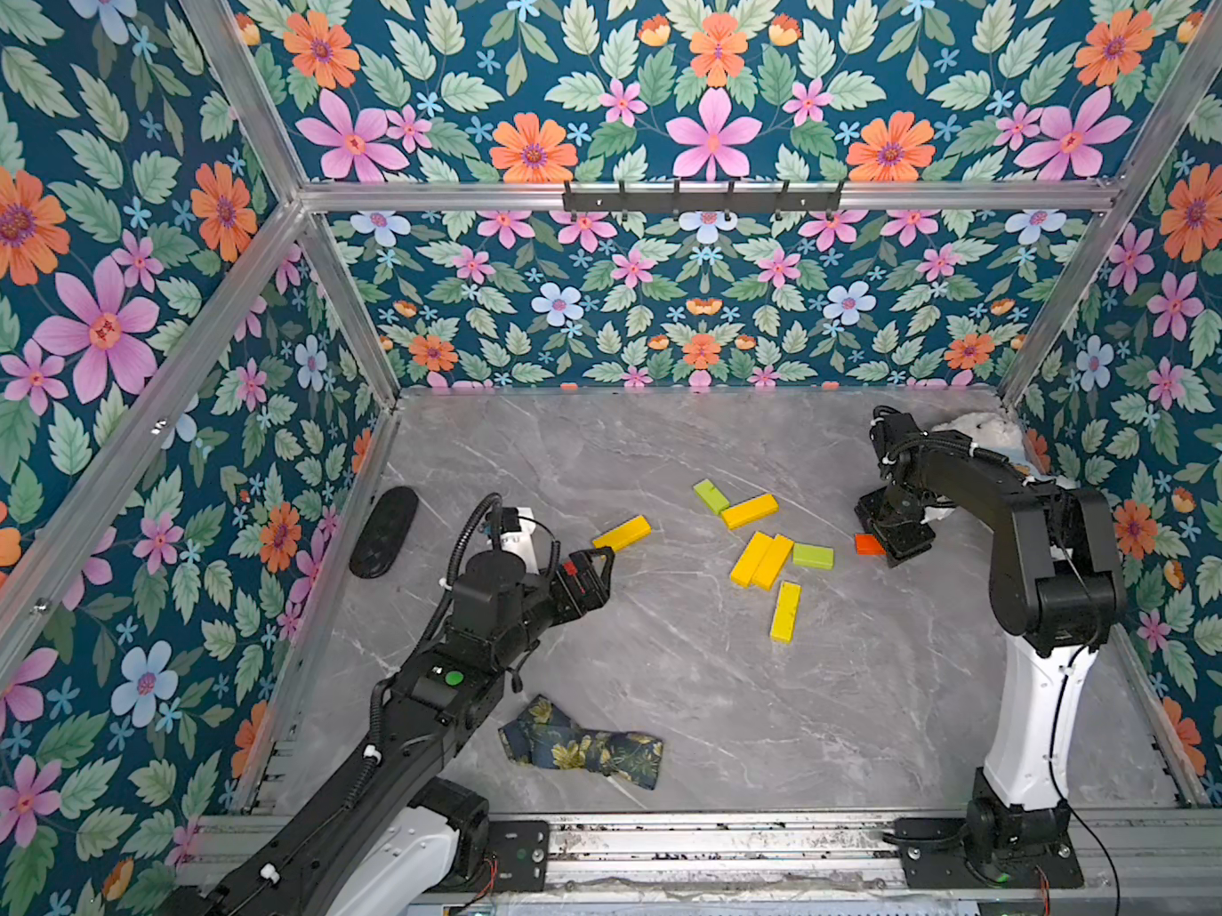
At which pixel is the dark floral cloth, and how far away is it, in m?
(542, 734), 0.807 m
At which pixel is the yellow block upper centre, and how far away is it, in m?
(761, 507), 1.056 m
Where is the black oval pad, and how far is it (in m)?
(390, 512), 1.019 m
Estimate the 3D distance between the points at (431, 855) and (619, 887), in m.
0.242
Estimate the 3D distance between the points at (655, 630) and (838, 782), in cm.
30.2
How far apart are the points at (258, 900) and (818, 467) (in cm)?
92.2
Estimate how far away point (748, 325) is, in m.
1.159
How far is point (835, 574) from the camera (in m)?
0.987
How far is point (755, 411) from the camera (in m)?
1.197
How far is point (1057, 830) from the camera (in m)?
0.649
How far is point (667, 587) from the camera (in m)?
0.978
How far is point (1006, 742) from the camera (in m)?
0.649
